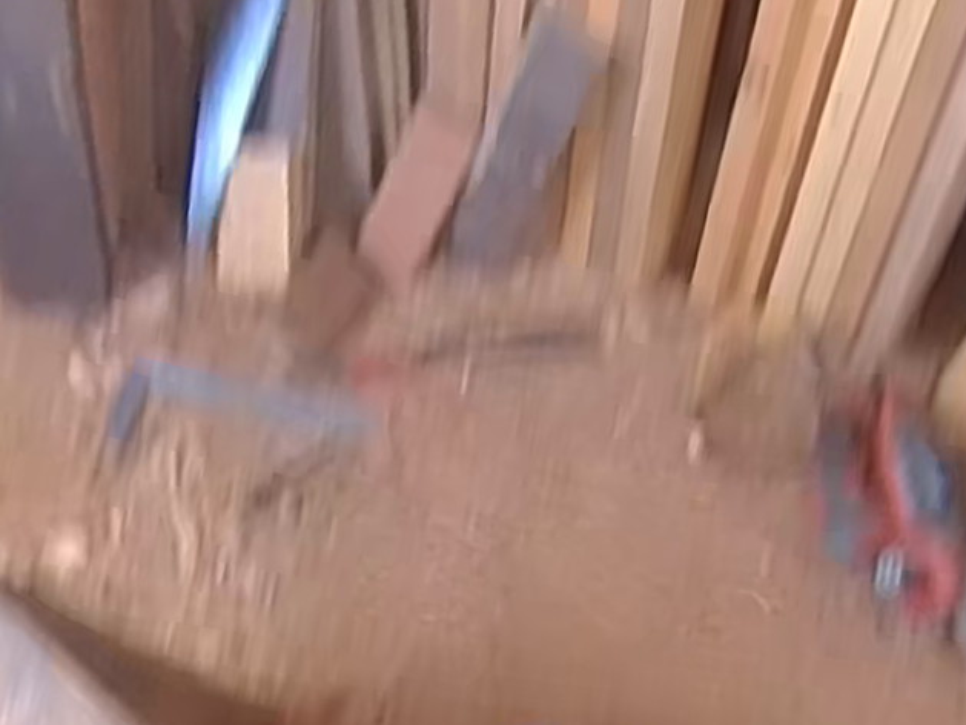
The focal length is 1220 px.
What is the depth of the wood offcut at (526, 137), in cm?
138.2
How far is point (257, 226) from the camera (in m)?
1.457
